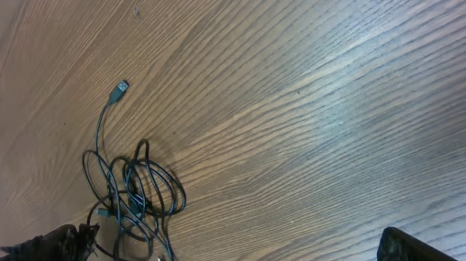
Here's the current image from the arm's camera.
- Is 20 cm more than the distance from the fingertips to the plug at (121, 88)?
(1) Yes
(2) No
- 2
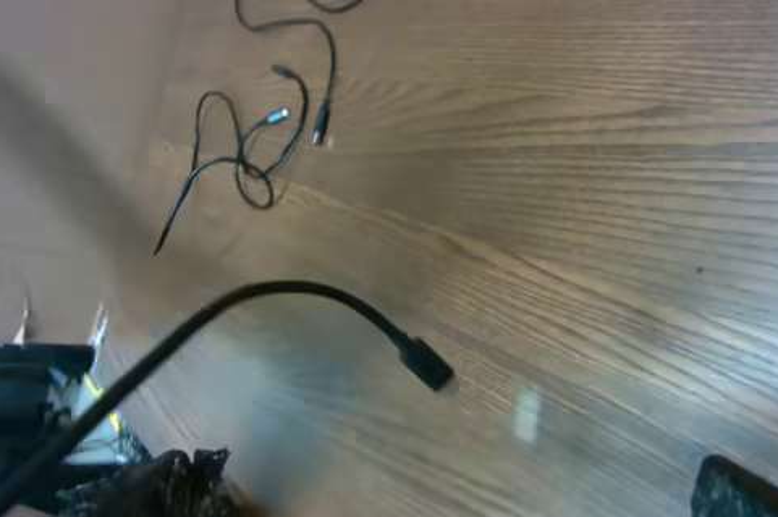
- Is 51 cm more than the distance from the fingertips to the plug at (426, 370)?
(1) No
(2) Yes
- 2
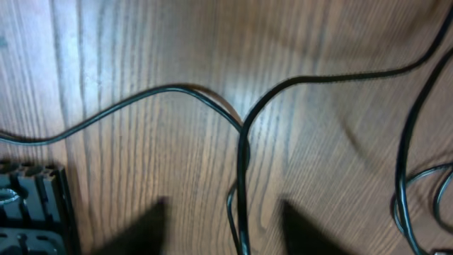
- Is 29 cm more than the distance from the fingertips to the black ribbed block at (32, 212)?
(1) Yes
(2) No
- 1
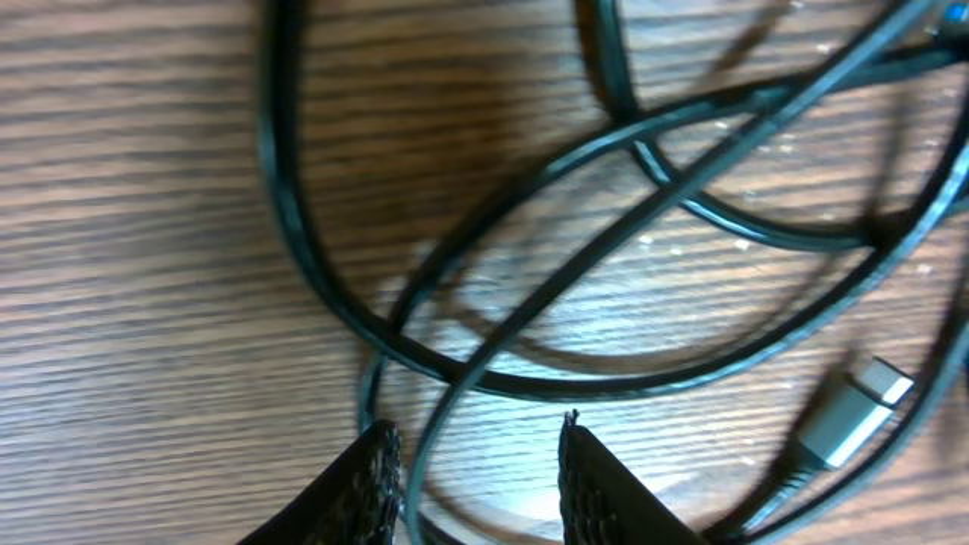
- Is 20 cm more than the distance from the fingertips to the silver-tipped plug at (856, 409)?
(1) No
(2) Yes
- 2
